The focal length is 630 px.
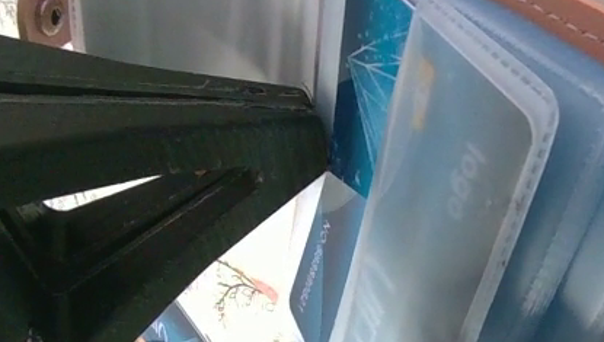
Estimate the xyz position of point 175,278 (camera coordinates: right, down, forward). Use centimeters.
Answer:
(-2.4, 2.1, 12.7)

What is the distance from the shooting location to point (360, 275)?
0.371ft

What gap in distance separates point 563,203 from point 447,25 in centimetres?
2.8

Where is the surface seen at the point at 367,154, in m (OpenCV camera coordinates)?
(0.012, -0.003, 0.111)

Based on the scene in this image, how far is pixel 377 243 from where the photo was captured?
104 millimetres

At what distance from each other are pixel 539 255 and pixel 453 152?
18mm

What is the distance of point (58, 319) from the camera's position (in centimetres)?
12.6

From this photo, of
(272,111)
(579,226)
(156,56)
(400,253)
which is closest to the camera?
(579,226)

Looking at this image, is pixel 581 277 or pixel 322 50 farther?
pixel 322 50

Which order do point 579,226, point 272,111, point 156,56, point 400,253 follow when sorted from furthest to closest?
point 156,56 > point 272,111 > point 400,253 > point 579,226

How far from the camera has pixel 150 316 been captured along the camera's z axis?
0.128 metres

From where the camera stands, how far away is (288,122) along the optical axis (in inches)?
4.73

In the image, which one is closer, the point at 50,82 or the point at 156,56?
the point at 50,82

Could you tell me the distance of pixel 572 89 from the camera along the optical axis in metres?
0.069

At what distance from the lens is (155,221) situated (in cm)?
13.3

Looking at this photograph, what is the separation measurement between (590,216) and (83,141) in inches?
2.95

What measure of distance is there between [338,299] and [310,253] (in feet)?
0.067

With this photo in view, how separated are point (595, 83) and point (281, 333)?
13.0 centimetres

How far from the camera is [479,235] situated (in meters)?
0.082

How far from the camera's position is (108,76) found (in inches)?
4.61

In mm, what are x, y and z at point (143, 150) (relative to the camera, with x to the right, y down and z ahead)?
(-25, -3, 108)

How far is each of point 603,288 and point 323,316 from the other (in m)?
0.073

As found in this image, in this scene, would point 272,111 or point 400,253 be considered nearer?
point 400,253
